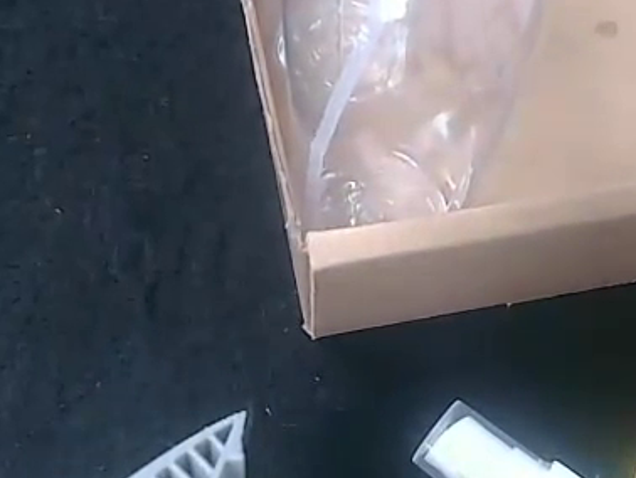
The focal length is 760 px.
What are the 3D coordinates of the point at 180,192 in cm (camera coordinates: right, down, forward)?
(-3.6, -1.2, 20.5)

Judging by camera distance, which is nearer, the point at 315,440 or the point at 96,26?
the point at 315,440

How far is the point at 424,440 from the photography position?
7.13 inches

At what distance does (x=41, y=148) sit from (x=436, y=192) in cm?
10.7

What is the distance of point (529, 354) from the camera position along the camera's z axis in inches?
7.48

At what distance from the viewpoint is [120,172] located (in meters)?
0.207

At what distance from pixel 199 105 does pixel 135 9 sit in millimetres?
37

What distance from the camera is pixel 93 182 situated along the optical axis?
0.206 meters

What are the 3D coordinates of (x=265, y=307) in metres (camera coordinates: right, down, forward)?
(-0.013, 0.017, 0.194)

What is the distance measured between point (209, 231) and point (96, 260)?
0.030 metres

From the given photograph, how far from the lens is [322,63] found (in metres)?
0.221

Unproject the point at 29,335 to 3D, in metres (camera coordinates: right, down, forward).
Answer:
(-0.071, 0.024, 0.189)

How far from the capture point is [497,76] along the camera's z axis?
0.223 m

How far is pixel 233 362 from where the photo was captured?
0.188 meters

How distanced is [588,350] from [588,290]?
0.054 ft

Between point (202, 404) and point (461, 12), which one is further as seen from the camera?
point (461, 12)

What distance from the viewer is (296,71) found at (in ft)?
0.724

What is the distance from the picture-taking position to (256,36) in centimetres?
21.6

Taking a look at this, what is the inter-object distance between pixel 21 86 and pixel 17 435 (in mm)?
96

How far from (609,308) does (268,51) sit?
0.118 m

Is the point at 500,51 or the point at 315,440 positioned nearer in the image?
the point at 315,440
